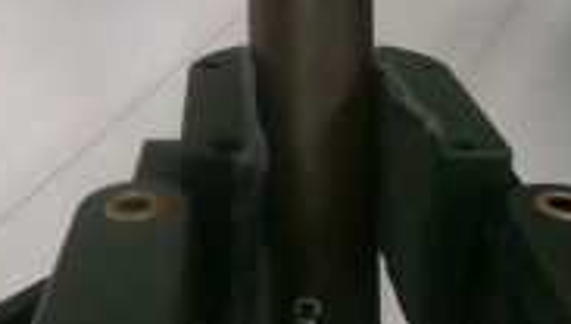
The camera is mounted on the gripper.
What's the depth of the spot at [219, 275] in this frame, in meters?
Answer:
About 0.083 meters.
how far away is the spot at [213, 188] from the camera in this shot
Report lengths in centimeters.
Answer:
About 8.0 centimeters.
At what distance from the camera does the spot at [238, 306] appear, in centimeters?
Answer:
About 8.3 centimeters.
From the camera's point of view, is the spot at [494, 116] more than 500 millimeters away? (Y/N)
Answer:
N.
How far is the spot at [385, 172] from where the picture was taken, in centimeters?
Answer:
About 9.7 centimeters.
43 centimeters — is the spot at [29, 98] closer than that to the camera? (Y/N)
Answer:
Y.
